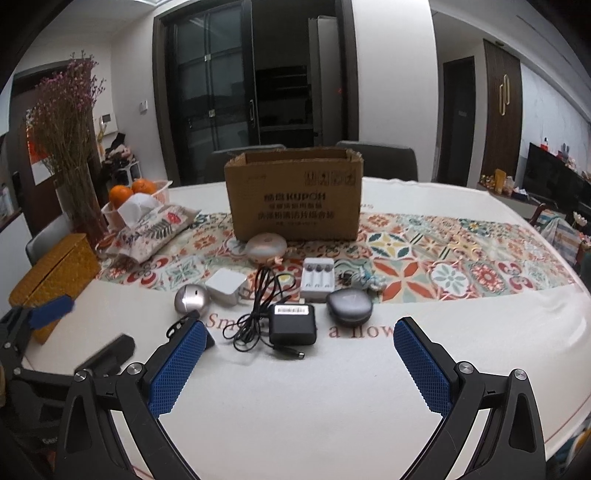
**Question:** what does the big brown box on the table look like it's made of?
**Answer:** corrugated cardboard

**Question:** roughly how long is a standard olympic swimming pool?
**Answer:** 50 metres

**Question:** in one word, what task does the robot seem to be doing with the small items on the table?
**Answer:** sorting

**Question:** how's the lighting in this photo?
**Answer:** the room is brightly lit, with the table and walls looking quite pale.

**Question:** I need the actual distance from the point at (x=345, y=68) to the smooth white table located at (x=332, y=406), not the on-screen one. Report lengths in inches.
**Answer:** ~69.5 inches

